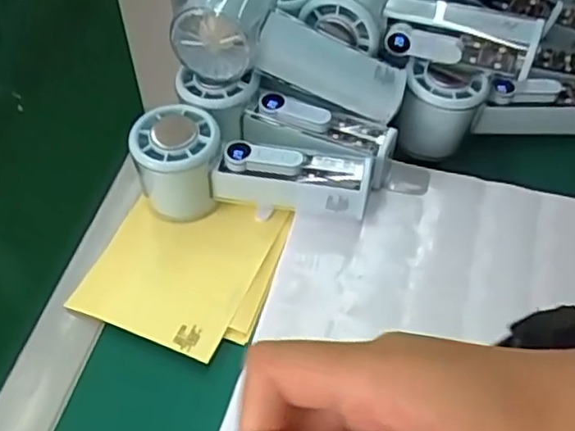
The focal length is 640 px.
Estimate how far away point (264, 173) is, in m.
0.393
